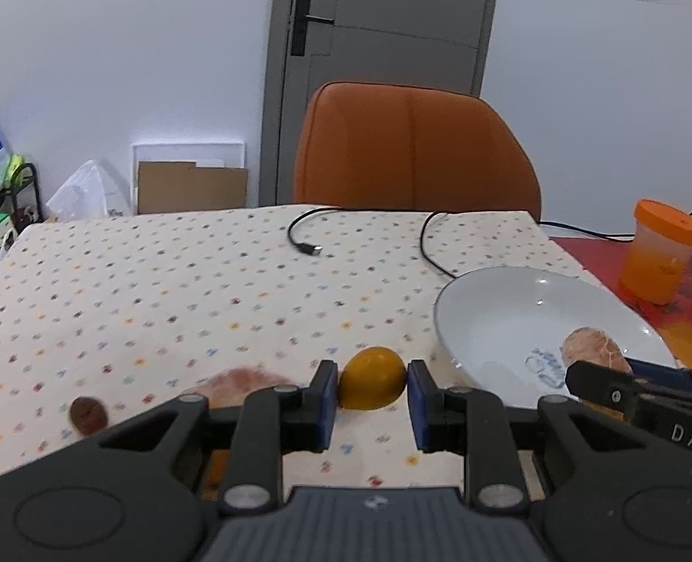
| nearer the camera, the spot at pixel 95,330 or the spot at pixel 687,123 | the spot at pixel 95,330 |
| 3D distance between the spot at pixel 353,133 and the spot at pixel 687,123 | 77.6cm |
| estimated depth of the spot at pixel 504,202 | 72.0cm |
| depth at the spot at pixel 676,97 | 71.8cm |
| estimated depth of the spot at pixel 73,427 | 21.9cm |
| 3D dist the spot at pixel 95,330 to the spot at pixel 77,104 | 152.9cm |
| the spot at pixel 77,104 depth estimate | 134.5cm |
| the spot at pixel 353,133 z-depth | 60.5cm |
